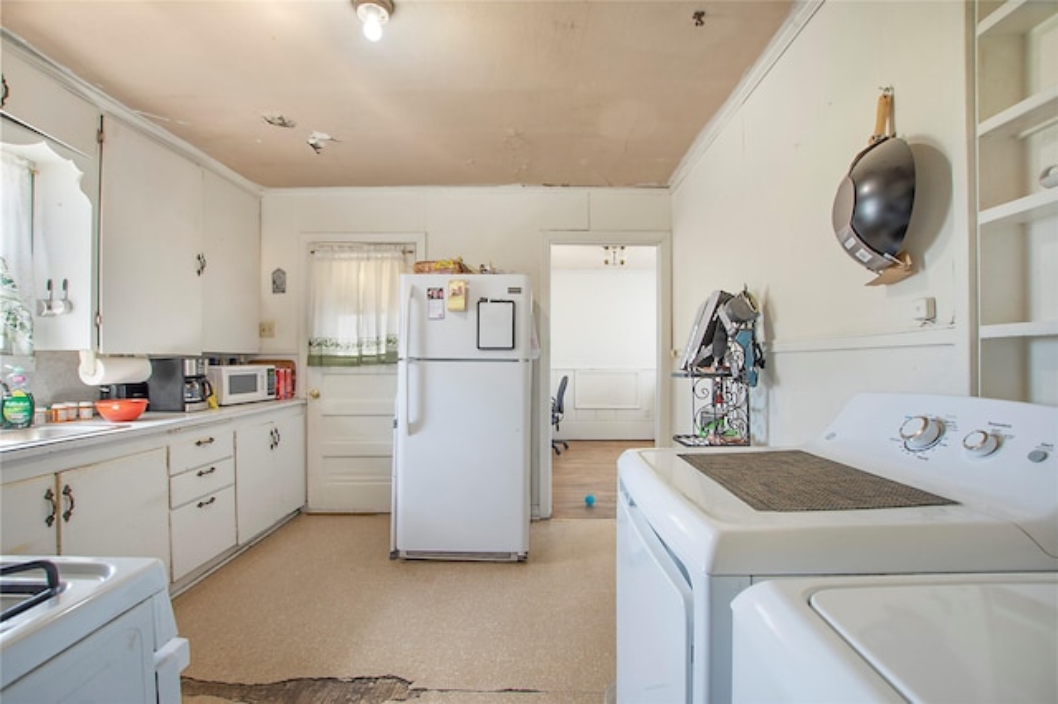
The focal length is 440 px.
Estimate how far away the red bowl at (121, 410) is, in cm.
203.9
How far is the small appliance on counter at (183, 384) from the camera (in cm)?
239.6
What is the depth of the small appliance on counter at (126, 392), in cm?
238.3
